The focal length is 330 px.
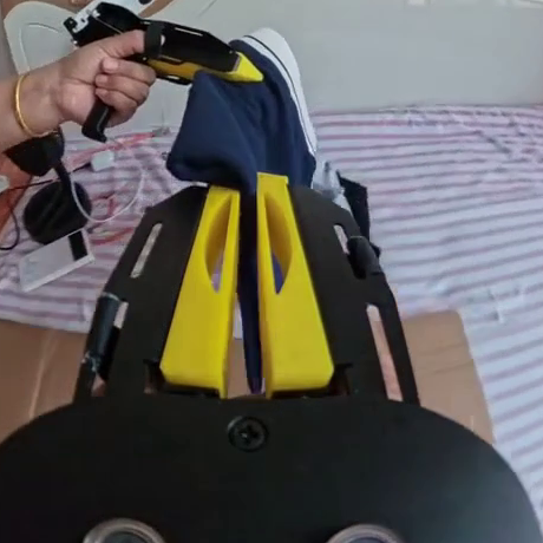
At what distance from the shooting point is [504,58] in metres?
0.736

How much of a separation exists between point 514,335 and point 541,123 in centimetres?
76.8

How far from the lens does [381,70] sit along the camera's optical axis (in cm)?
77.0

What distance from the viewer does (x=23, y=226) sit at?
0.726 metres

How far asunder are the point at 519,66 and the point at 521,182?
16.68 inches

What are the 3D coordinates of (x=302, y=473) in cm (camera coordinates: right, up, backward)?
(0.5, -3.3, -4.9)

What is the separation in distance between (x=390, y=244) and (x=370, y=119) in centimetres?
40.7

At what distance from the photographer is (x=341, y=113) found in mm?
862

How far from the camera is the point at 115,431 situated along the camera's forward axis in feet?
0.167

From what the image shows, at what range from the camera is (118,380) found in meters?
0.063

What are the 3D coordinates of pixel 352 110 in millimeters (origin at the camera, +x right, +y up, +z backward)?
(245, 455, -867)

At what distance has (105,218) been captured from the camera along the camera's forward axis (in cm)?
73.1

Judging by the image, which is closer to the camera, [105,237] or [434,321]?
[434,321]

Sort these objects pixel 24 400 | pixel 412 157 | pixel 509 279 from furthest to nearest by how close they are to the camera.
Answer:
pixel 412 157
pixel 509 279
pixel 24 400

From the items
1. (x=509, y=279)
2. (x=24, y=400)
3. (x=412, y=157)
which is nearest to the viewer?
(x=24, y=400)

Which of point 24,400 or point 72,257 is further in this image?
point 72,257

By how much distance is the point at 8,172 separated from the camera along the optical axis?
872mm

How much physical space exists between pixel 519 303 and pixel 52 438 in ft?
2.510

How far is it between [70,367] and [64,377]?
22 mm

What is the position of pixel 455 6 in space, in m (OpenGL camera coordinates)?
(0.525, 0.665, -0.619)

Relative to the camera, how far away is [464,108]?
0.856m

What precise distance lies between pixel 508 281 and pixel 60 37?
4.122ft

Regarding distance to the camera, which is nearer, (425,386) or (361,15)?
(425,386)
